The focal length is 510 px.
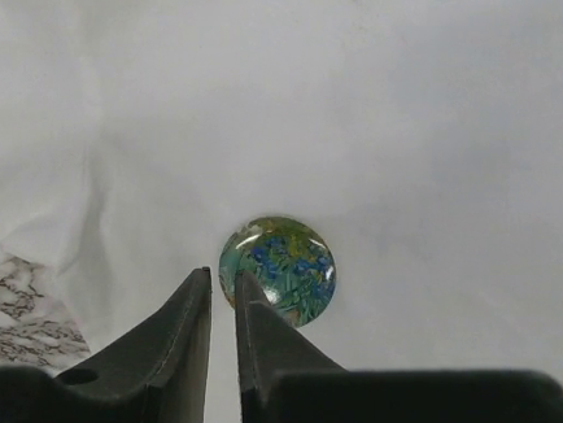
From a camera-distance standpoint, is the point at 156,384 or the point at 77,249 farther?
the point at 77,249

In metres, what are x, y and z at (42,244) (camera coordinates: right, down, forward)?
(-0.097, 0.013, 0.198)

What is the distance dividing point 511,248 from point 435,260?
0.083 ft

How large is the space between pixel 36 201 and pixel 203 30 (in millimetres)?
94

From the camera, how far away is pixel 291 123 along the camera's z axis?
17.9cm

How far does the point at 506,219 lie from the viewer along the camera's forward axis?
17.7 centimetres

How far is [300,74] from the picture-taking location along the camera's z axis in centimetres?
17.5

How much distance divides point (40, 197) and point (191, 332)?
0.123 metres

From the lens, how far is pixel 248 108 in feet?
0.589

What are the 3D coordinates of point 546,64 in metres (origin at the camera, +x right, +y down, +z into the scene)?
(0.083, -0.046, 0.166)

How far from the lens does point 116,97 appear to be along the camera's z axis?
0.184 metres

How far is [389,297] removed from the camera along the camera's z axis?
18.8cm

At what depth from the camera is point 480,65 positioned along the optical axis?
168 mm

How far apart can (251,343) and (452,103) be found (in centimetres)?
11.8

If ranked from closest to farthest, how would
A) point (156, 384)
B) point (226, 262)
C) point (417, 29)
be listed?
point (156, 384)
point (417, 29)
point (226, 262)

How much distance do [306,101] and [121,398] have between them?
13.8 centimetres

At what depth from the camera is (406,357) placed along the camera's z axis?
0.629 feet

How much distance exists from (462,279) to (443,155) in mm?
45

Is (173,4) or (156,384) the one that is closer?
(156,384)

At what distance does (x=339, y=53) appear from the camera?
17.2cm

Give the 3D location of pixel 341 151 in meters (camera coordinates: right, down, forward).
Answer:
(0.021, -0.021, 0.179)

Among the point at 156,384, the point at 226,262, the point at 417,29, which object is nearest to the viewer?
the point at 156,384

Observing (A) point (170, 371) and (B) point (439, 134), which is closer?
(A) point (170, 371)
